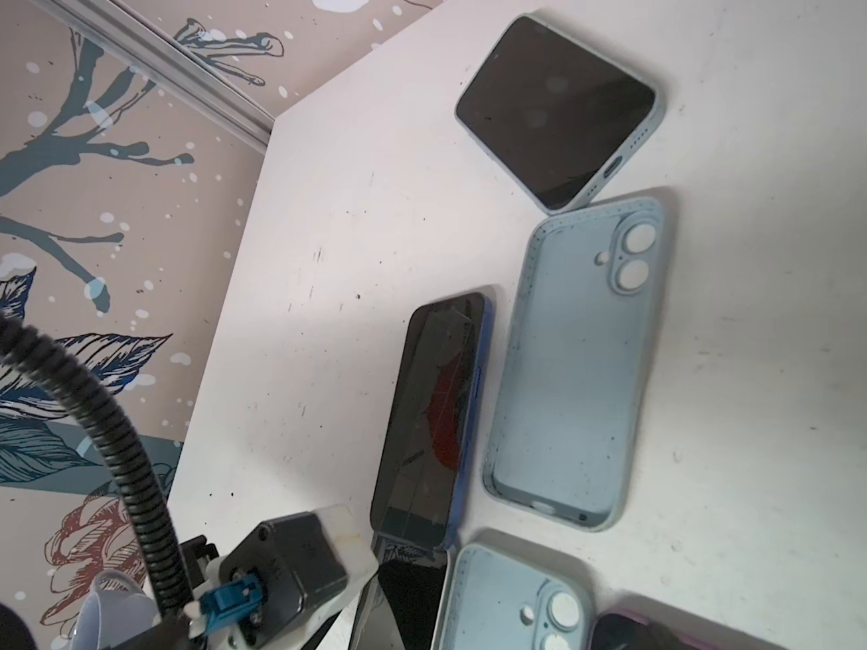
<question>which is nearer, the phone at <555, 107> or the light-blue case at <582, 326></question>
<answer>That's the light-blue case.</answer>
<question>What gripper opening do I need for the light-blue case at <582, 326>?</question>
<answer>About 3.0 in.</answer>
